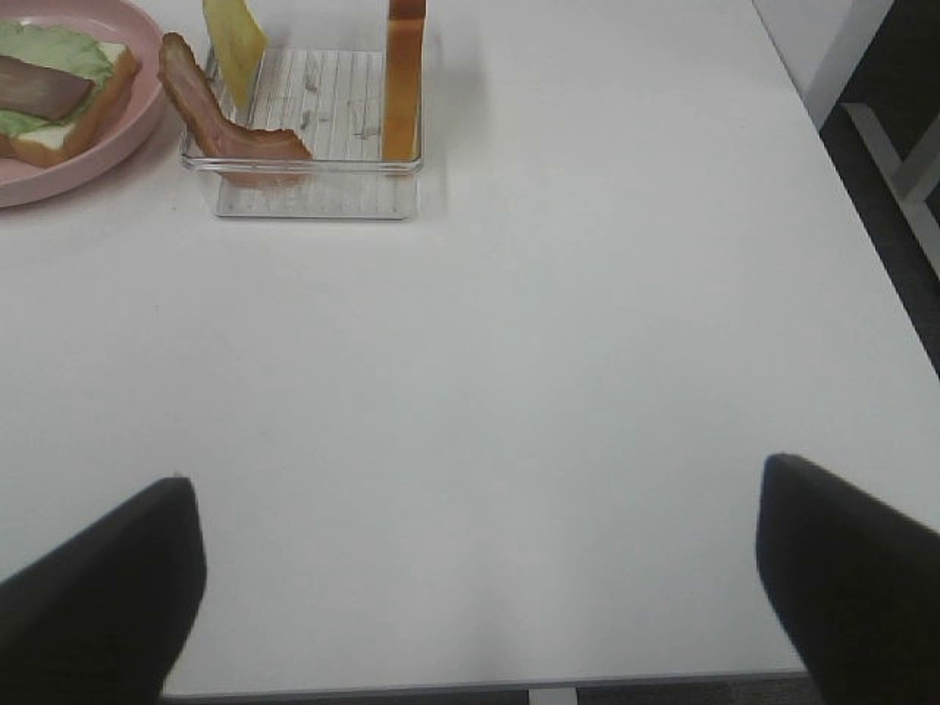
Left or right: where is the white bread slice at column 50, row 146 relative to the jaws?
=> Left, I think.
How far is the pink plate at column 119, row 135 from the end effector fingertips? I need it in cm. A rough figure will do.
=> That's about 40 cm.
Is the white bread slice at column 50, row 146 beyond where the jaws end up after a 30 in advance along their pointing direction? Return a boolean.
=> False
